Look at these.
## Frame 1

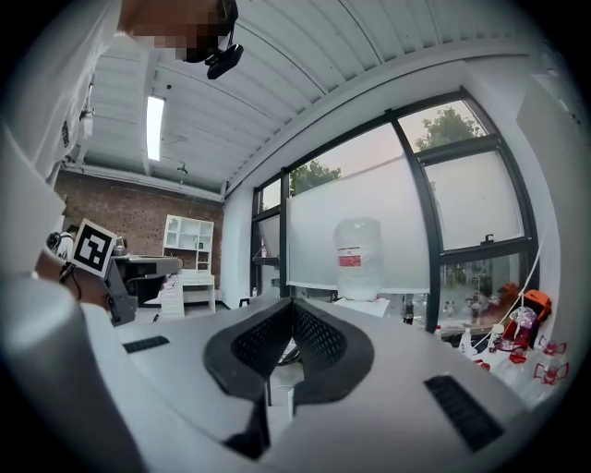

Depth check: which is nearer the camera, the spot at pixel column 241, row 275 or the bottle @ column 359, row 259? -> The bottle @ column 359, row 259 is nearer the lens.
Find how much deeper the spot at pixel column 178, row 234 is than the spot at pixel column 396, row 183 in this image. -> The spot at pixel column 178, row 234 is farther by 1.21 meters.
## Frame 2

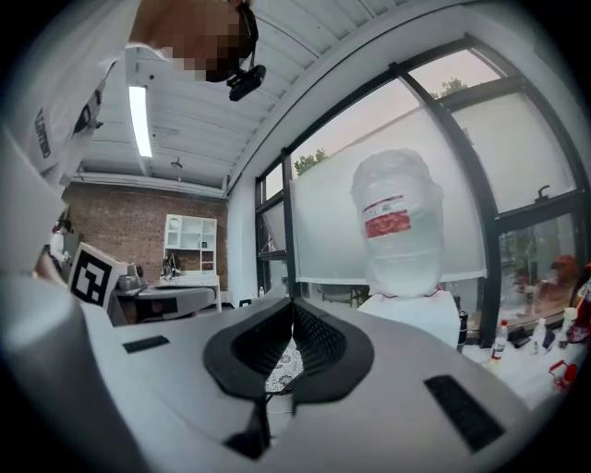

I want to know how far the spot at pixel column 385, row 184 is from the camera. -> That's 0.35 meters.
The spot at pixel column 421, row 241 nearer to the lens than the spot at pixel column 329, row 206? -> yes
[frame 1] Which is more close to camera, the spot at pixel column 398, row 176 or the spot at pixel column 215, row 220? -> The spot at pixel column 398, row 176 is closest.
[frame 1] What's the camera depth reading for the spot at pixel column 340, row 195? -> That's 1.47 meters.
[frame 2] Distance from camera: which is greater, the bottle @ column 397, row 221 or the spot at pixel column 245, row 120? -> My answer is the spot at pixel column 245, row 120.
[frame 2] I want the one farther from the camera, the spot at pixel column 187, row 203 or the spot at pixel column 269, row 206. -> It's the spot at pixel column 187, row 203.
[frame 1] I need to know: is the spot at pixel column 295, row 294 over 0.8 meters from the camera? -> yes
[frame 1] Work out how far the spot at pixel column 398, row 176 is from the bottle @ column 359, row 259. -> About 0.96 meters, straight-line.
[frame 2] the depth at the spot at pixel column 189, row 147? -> Approximately 1.77 meters.
